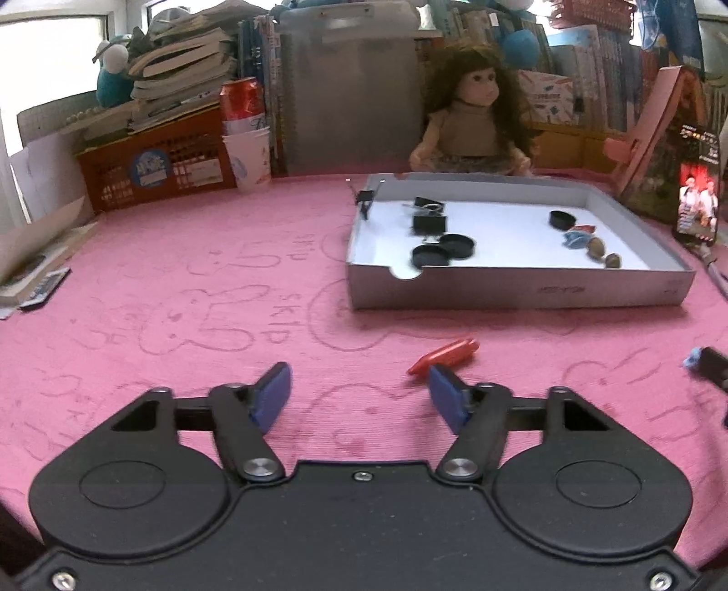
Q1. Depth of the shallow grey box near (499, 291) from the viewer? Use mm.
A1. 215

Q2. Give the depth of pixel (360, 385) relative to the camera. Use mm.
A2. 181

Q3. what depth is the red crate near (154, 168) at
Use mm.
A3. 535

Q4. does pixel (400, 51) sit closer to the lens than pixel (362, 325) does
Write 1 for yes and 0 for no.
A4. 0

Q5. Tell me the distance between the camera and pixel (634, 211). Use mm.
A5. 380

Q6. Can you tell how far pixel (423, 237) is from the camera? Use mm.
A6. 320

Q7. Judging from the image, how far is pixel (362, 325) from the shallow grey box near (499, 291)? Use mm.
A7. 95

Q8. Who's closer to the camera, pixel (279, 22) or pixel (547, 290)?
A8. pixel (547, 290)

